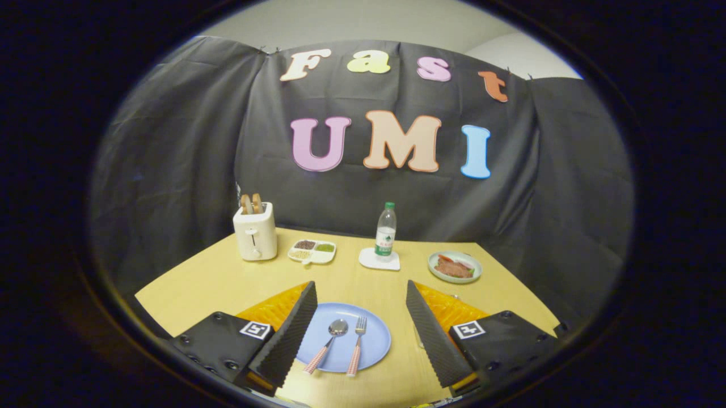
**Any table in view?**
yep

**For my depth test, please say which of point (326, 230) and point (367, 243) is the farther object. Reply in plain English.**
Of point (326, 230) and point (367, 243), the one sitting further away is point (326, 230).

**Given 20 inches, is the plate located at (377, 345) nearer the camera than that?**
yep

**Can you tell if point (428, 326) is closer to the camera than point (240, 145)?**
yep

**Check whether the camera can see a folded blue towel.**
nope

